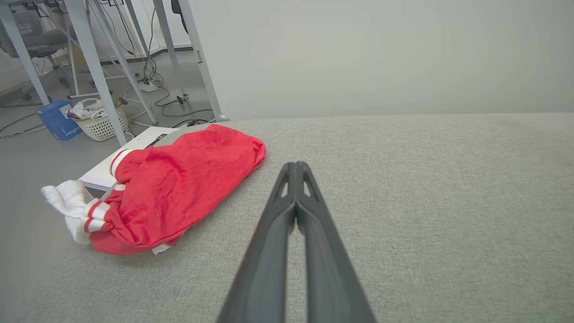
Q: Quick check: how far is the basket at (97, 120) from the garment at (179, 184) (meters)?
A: 1.245 meters
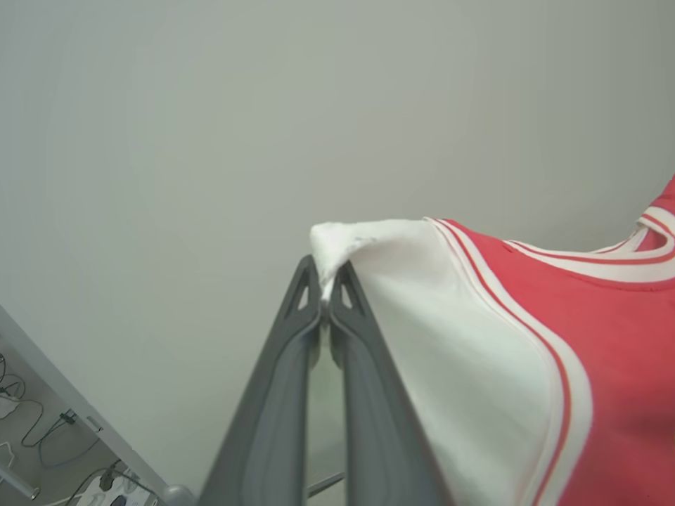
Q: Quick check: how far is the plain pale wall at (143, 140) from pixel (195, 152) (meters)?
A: 0.058 meters
